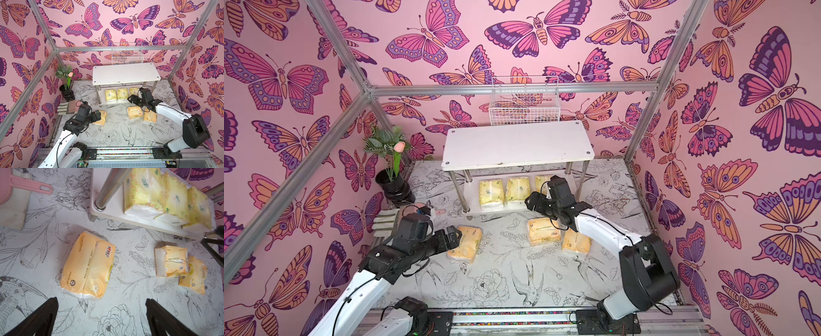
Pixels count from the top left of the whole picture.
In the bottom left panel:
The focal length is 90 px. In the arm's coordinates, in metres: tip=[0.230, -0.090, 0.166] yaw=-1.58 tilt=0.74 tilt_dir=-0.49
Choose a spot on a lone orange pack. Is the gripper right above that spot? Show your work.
Lone orange pack: pixel (89, 265)
Where the gripper would land: (81, 285)
Gap right in the image: about 0.014 m
Gap up in the image: about 0.038 m
Image right, in the arm's axes = (cos(yaw), sin(yaw)) = (cos(-1.58), sin(-1.58)) = (-0.009, -1.000)
Image up, in the arm's axes = (-sin(yaw), cos(yaw)) = (1.000, -0.009)
Move = gap right * image right + gap up * image up = 0.014 * (-0.009, -1.000) + 0.038 * (1.000, -0.009) = (0.038, -0.014) m
Target = tip + move = (0.230, -0.090) + (0.038, -0.014) = (0.268, -0.104) m
Length of the move = sqrt(0.038^2 + (-0.014)^2) = 0.040 m
Lined up (within 0.02 m)? 0.040 >= 0.02, so no
